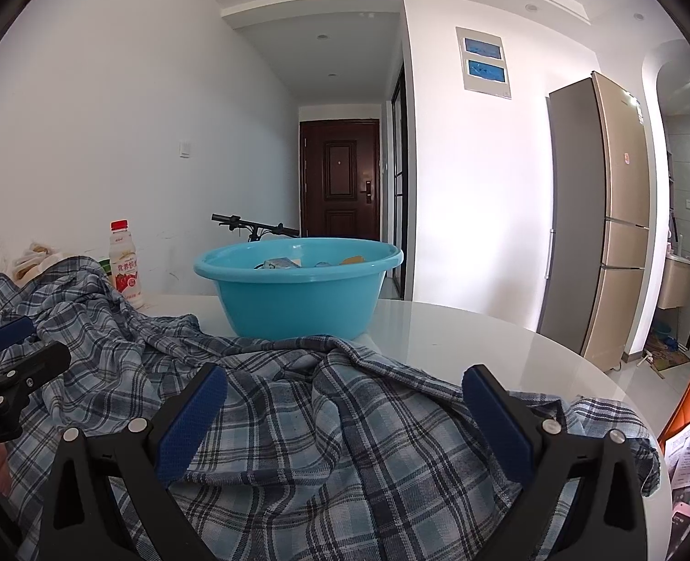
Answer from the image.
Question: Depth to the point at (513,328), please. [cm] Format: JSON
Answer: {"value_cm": 41}

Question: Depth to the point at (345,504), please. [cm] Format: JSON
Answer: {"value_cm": 14}

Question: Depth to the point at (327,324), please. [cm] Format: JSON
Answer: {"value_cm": 32}

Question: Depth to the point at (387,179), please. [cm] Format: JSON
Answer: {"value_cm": 337}

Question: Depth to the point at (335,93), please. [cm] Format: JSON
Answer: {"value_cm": 328}

